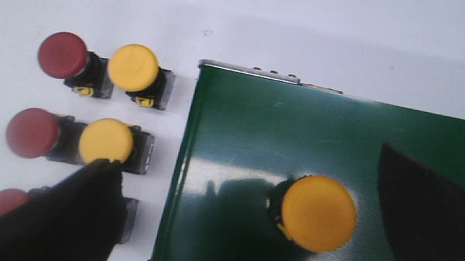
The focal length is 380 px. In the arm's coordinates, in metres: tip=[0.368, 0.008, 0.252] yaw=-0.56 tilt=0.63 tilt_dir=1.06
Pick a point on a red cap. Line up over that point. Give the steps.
Red cap: at (12, 198)
Spot straight below the gripper: (248, 203)
Error right in the image: about -0.133 m
Error up in the image: about 0.000 m
Image right, in the arm's axes = (cos(yaw), sin(yaw)) = (cos(-0.56), sin(-0.56)) = (0.847, -0.531)
Image up, in the arm's axes = (-sin(yaw), cos(yaw)) = (0.531, 0.847)
Move = error right * image right + error up * image up = -0.133 * (0.847, -0.531) + 0.000 * (0.531, 0.847) = (-0.113, 0.071) m
Target = tip + move = (0.368, 0.008) + (-0.113, 0.071) = (0.255, 0.079) m
Distance to move = sqrt((-0.113)^2 + 0.071^2) = 0.133 m
Lined up before moving (within 0.02 m)? 0.133 >= 0.02, so no
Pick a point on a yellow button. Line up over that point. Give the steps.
Yellow button: at (319, 211)
Spot straight below the gripper: (248, 203)
Error right in the image: about 0.036 m
Error up in the image: about -0.002 m
Image right, in the arm's axes = (cos(yaw), sin(yaw)) = (cos(-0.56), sin(-0.56)) = (0.847, -0.531)
Image up, in the arm's axes = (-sin(yaw), cos(yaw)) = (0.531, 0.847)
Move = error right * image right + error up * image up = 0.036 * (0.847, -0.531) + (-0.002) * (0.531, 0.847) = (0.029, -0.021) m
Target = tip + move = (0.368, 0.008) + (0.029, -0.021) = (0.397, -0.013) m
Distance to move = sqrt(0.029^2 + (-0.021)^2) = 0.036 m
Lined up before moving (within 0.02 m)? 0.036 >= 0.02, so no
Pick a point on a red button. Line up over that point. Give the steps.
Red button: at (63, 53)
Spot straight below the gripper: (248, 203)
Error right in the image: about -0.145 m
Error up in the image: about 0.109 m
Image right, in the arm's axes = (cos(yaw), sin(yaw)) = (cos(-0.56), sin(-0.56)) = (0.847, -0.531)
Image up, in the arm's axes = (-sin(yaw), cos(yaw)) = (0.531, 0.847)
Move = error right * image right + error up * image up = -0.145 * (0.847, -0.531) + 0.109 * (0.531, 0.847) = (-0.065, 0.169) m
Target = tip + move = (0.368, 0.008) + (-0.065, 0.169) = (0.303, 0.177) m
Distance to move = sqrt((-0.065)^2 + 0.169^2) = 0.181 m
Lined up before moving (within 0.02 m)? 0.181 >= 0.02, so no
